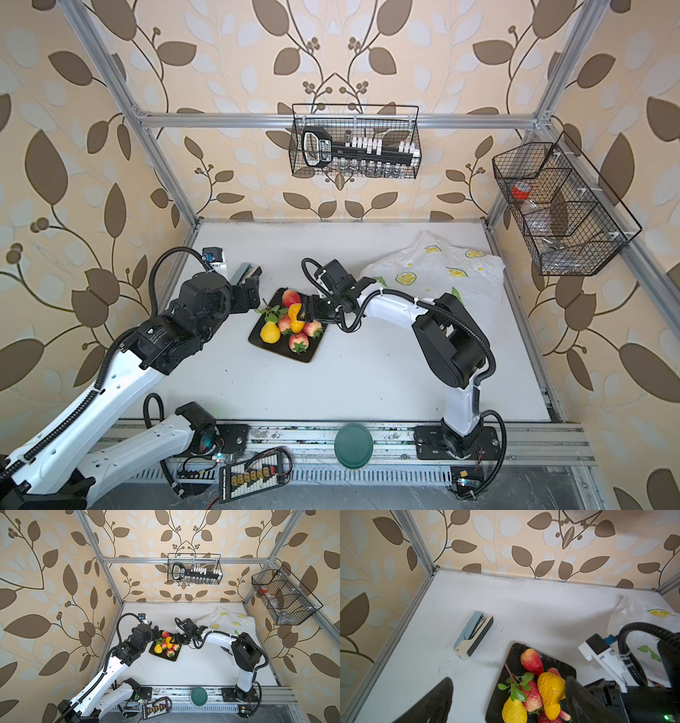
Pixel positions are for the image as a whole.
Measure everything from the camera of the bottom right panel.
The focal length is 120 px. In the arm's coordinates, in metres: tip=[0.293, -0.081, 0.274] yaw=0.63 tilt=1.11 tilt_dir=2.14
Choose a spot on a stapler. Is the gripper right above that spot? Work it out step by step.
Stapler: pixel (473, 635)
Going straight down, the gripper lands at: (496, 702)
Error right in the image ≈ -0.080 m
Error up in the image ≈ 0.159 m
Image right, in the arm's axes = (cos(yaw), sin(yaw)) = (cos(0.63), sin(0.63)) = (0.808, 0.589)
Image up, in the arm's axes = (-sin(yaw), cos(yaw)) = (-0.589, 0.808)
Move = error right * image right + error up * image up = -0.080 * (0.808, 0.589) + 0.159 * (-0.589, 0.808) = (-0.158, 0.081) m
Target = tip + move = (0.293, -0.081) + (-0.158, 0.081) = (0.135, 0.000) m
Distance to move = sqrt((-0.158)^2 + 0.081^2) = 0.178 m
Lined up (within 0.02 m)? 0.178 >= 0.02, so no
